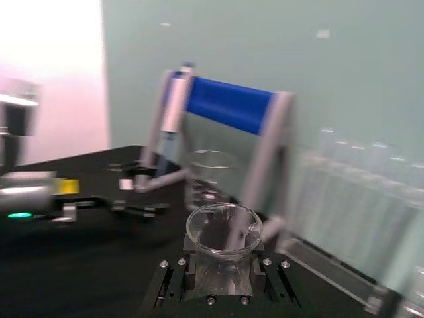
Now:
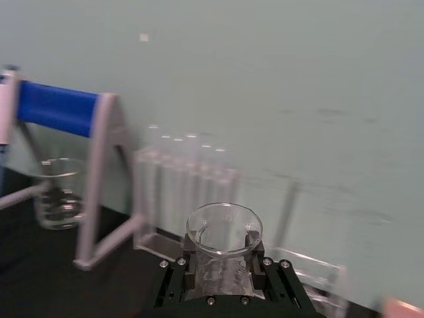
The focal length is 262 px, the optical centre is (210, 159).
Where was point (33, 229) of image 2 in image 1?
[183, 212]
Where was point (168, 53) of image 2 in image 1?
[353, 51]
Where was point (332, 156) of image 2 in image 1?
out of view
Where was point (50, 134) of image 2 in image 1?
[199, 126]
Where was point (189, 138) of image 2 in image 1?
[374, 147]
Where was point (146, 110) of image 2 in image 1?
[310, 112]
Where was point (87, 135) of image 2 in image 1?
[256, 132]
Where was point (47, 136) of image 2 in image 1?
[195, 127]
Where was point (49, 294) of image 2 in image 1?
hidden
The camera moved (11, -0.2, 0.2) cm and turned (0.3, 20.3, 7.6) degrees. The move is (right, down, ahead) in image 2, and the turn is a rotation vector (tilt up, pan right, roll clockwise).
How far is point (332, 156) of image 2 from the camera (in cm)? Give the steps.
Same point in image 1: out of view, so can't triangulate
Depth by eye ≈ 35.4 cm
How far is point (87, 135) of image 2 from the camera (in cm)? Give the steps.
Same point in image 1: (256, 132)
Lens distortion: small
Without the rotation = (256, 132) rotated by (-0.3, -20.3, -7.6) degrees = (159, 134)
Shift in x = 159 − 87 = 72 px
Pixels from centre = 159 − 210 = -51 px
Depth = (focal length × move right − pixels from centre × move ahead) / shift = (262 × 11 − (-51) × 0.2) / 72 = (2882 − (-10.2)) / 72 = 2892.2 / 72 = 40.2 cm
